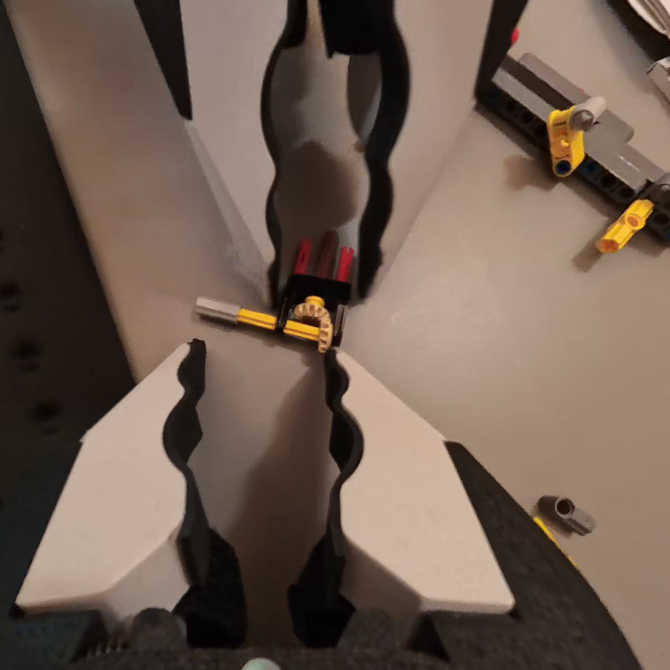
Question: How far off is pixel x=290, y=595 from whoever took this picture?
Answer: ~13.0cm.

Question: How far off is pixel x=666, y=241 from whoever took this picture?
Answer: ~19.7cm.

Question: How far off is pixel x=71, y=32 from whoever took this picture?
Answer: ~18.2cm.

Question: How far off is pixel x=574, y=605 from whoever took this picture?
Answer: ~6.3cm.

Question: How far off is pixel x=259, y=251 from whoever took this picture?
Answer: ~13.6cm.

